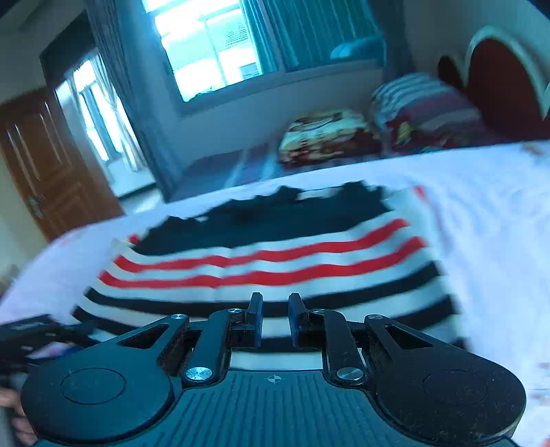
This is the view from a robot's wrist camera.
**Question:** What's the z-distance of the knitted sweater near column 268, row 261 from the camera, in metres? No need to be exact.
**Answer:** about 0.28 metres

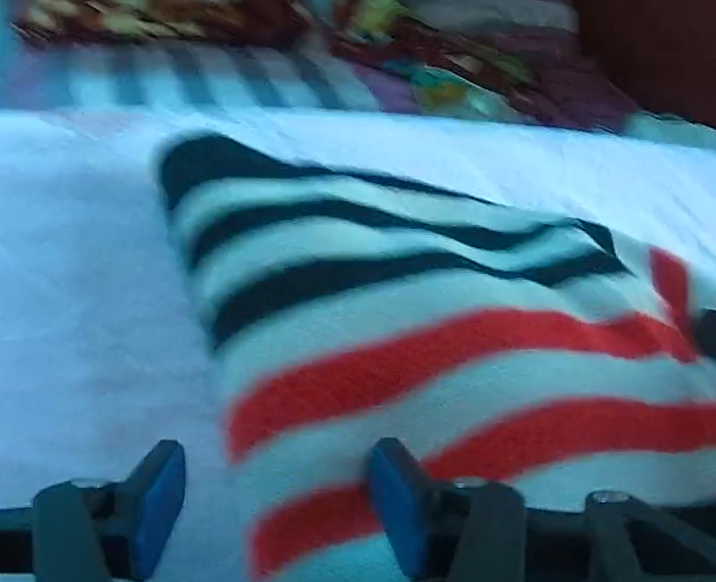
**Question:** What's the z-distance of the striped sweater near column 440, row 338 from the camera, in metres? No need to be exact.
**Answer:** about 0.17 metres

